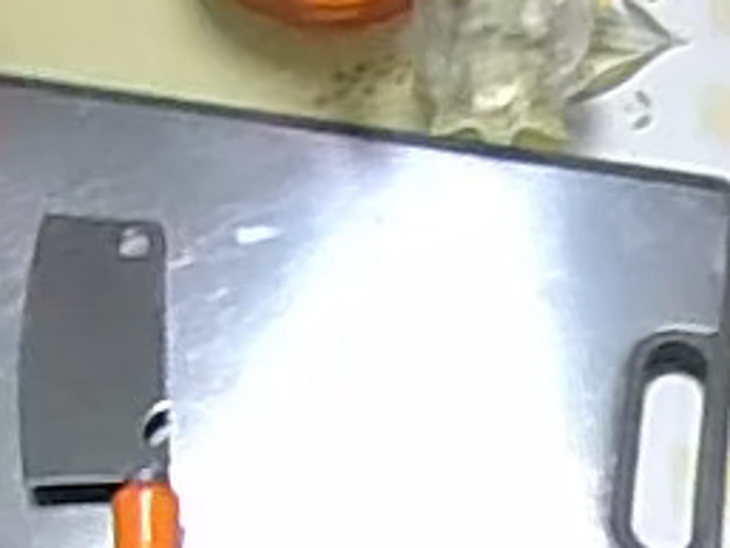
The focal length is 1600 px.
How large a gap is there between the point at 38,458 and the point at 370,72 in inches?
8.91

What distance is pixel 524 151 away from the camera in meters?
0.635

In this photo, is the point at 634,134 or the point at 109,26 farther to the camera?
the point at 109,26

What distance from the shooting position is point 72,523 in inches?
21.78

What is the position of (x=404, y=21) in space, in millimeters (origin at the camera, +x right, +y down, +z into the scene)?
(17, -108, 686)

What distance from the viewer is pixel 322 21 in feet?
2.231

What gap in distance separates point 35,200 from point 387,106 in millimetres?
151

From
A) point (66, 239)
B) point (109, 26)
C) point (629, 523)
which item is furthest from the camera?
point (109, 26)

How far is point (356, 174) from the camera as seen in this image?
0.633m

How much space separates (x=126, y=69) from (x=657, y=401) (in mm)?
295

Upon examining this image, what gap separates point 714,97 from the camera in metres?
0.670

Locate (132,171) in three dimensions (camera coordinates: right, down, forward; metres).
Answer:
(-0.091, -0.040, 0.632)

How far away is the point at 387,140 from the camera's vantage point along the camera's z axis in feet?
2.095

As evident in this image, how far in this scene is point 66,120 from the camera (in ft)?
2.117

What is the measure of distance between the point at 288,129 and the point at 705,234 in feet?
0.559

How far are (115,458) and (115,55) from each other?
24.7 cm

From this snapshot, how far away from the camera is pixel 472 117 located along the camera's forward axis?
65.4cm

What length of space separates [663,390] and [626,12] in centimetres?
18.8

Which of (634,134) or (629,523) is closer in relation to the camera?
(629,523)

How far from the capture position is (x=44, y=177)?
2.068 feet

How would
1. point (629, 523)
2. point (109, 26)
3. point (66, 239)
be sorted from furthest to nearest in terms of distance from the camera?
point (109, 26) > point (66, 239) > point (629, 523)

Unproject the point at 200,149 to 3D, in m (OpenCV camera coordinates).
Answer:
(-0.065, -0.049, 0.638)
